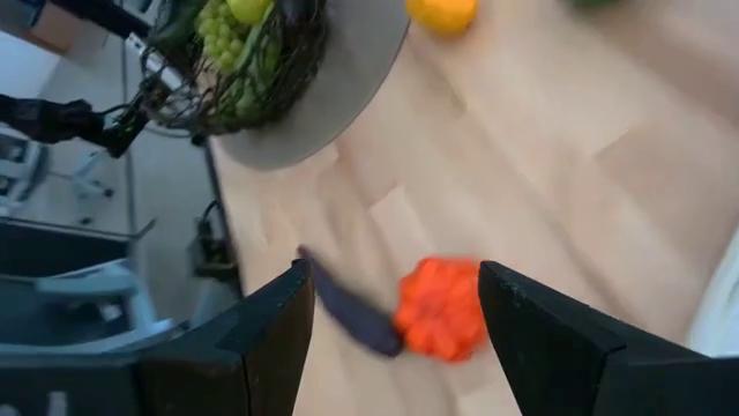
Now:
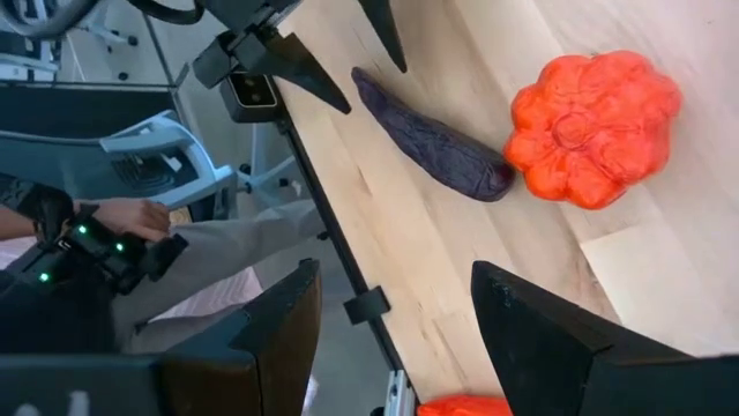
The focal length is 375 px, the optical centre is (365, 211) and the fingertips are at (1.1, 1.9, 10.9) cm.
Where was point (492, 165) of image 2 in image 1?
[389, 329]
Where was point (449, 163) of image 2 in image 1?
[362, 323]
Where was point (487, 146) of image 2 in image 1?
[390, 315]
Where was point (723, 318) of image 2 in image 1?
out of view
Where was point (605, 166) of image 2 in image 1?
[452, 332]
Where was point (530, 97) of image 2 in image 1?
[409, 282]
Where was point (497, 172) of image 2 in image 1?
[392, 335]
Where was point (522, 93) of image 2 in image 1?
[405, 279]
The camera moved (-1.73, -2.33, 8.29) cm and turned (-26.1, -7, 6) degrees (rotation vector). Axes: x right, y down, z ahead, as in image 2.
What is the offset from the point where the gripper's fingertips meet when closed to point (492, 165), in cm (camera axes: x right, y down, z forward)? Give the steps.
Same point in image 1: (389, 329)
Lens distortion: small
Corrected for the turn = (389, 329) rotated by (26.1, 7, -6) degrees = (438, 149)
Parallax in x = 438 - 492 = -54 px
Pixels from centre = 438 - 365 = 73 px
Depth = (focal length * move right - pixels from centre * move ahead) / parallax = (375 * (-1.73) - 73 * 8.29) / (-54) = (-648.75 - 605.17) / (-54) = -1253.92 / (-54) = 23.2 cm
Right of the camera = (x - centre x) * depth / focal length = (492 - 365) * 23.2 / 375 = 7.9 cm
Down from the camera = (y - centre y) * depth / focal length = (165 - 211) * 23.2 / 375 = -2.8 cm
Offset = (right, down, depth) - fingertips = (7.9, -2.8, 23.2) - (1.1, 1.9, 10.9) = (6.8, -4.7, 12.3) cm
Would the fingertips close on that exact spot? no
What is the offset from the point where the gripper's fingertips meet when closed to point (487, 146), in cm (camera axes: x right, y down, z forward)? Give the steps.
Same point in image 1: (390, 315)
Lens distortion: small
Corrected for the turn = (390, 315) rotated by (26.1, 7, -6) degrees = (438, 136)
Parallax in x = 438 - 487 = -49 px
Pixels from centre = 438 - 365 = 73 px
Depth = (focal length * move right - pixels from centre * move ahead) / parallax = (375 * (-1.73) - 73 * 8.29) / (-49) = (-648.75 - 605.17) / (-49) = -1253.92 / (-49) = 25.6 cm
Right of the camera = (x - centre x) * depth / focal length = (487 - 365) * 25.6 / 375 = 8.3 cm
Down from the camera = (y - centre y) * depth / focal length = (146 - 211) * 25.6 / 375 = -4.4 cm
Offset = (right, down, depth) - fingertips = (8.3, -4.4, 25.6) - (1.1, 1.9, 10.9) = (7.2, -6.3, 14.7) cm
Would the fingertips close on that exact spot? no
